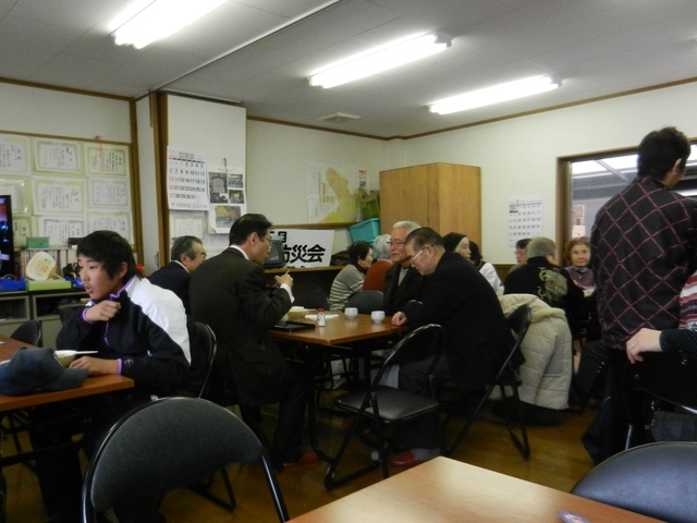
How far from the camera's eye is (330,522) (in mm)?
892

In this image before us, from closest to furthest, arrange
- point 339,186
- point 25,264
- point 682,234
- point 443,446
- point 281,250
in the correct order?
point 682,234, point 443,446, point 25,264, point 281,250, point 339,186

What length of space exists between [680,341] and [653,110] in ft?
14.1

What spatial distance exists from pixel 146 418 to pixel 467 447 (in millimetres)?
2440

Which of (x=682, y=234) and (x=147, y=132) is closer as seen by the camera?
(x=682, y=234)

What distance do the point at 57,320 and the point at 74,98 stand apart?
191 centimetres

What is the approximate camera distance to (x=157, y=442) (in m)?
1.21

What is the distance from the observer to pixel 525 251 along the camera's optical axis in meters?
4.81

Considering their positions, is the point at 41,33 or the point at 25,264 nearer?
the point at 41,33

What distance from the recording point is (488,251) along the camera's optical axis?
253 inches

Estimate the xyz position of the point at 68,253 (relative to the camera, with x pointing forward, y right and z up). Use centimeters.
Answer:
(479, -238, 7)

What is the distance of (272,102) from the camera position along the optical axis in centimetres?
542

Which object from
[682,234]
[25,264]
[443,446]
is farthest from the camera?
[25,264]

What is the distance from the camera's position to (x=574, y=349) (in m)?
4.53

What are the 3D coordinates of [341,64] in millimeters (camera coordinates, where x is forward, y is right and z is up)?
(4332, -54, 1507)

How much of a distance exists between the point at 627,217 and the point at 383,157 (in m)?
5.32

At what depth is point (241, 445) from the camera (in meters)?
1.32

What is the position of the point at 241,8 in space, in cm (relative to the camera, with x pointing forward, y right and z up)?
(329, -62, 147)

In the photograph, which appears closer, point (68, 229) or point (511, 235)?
point (68, 229)

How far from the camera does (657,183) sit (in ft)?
6.88

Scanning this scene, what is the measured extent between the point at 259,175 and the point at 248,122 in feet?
1.83

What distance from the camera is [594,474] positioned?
40.4 inches

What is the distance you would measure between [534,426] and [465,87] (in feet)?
9.78
